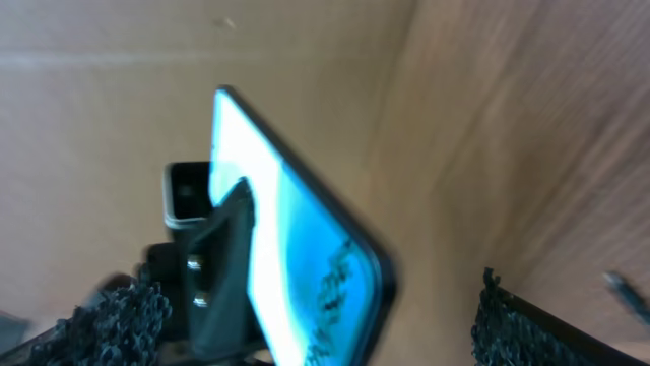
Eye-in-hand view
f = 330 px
Is the closest approach of the TCP's axis to the phone near column 321, row 273 within 0.02 metres? True or false?
true
I want to know how far the phone near column 321, row 273 is from the camera.
0.093 metres
